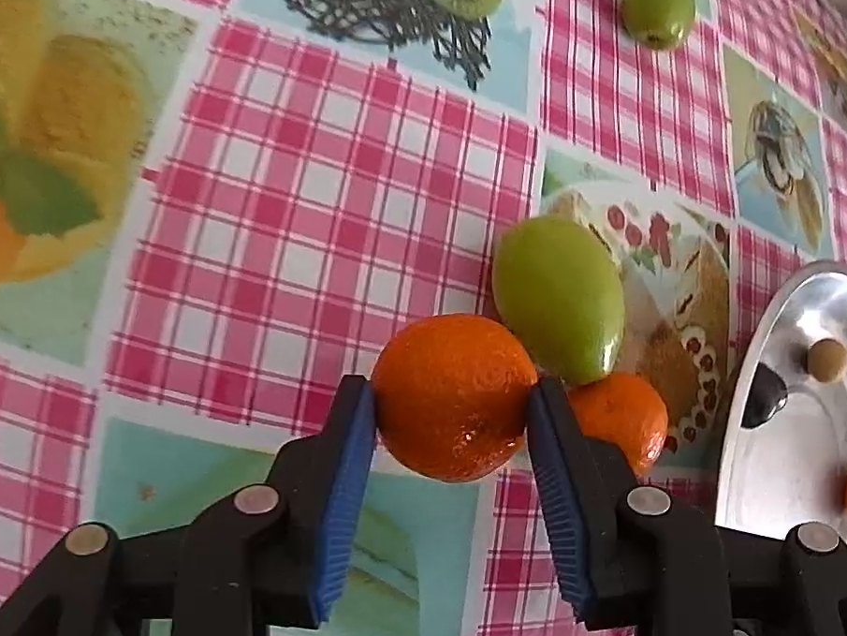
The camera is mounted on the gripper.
(1) Sweeping your gaze up the frame from its lower edge, which would you notice first, the green fruit at <556, 284> or the mandarin at <452, 381>?
Solution: the mandarin
(2) In a left-to-right mirrored copy of this picture, which half holds the green fruit at <556, 284>: right or left?
Solution: left
(3) After a pan to centre the green fruit at <556, 284> that goes twice as far as needed, on which side of centre does the green fruit at <556, 284> end up, right or left?
Solution: left
